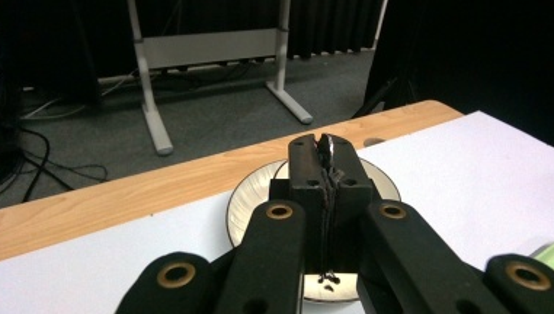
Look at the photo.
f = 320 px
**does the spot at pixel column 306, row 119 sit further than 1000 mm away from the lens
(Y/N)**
Y

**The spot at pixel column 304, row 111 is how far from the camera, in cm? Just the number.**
170.9

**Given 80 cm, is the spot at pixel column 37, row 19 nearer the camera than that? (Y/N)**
N

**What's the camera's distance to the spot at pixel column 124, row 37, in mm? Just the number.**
1807

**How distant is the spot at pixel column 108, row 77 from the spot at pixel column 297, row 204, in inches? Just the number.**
83.9

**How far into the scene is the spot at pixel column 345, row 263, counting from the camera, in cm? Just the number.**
8.6

